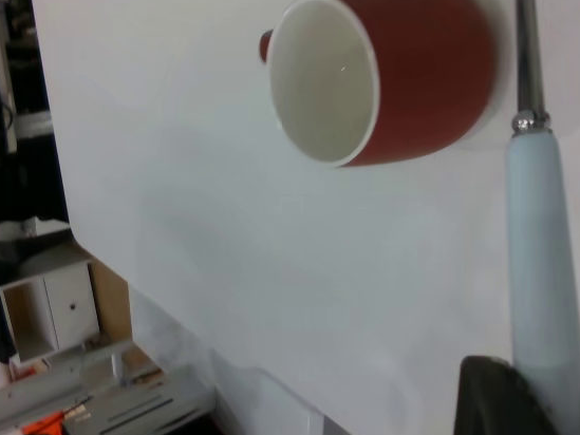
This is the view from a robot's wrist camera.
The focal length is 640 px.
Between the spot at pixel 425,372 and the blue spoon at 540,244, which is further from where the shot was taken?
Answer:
Probably the spot at pixel 425,372.
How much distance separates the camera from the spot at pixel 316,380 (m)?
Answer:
0.525 m, roughly.
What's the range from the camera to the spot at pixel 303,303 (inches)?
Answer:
Looks like 20.1 in.
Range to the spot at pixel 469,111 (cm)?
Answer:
32.3 cm from the camera.
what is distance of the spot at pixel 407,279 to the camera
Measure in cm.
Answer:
About 41.6 cm from the camera.
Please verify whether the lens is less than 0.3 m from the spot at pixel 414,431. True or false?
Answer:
False.
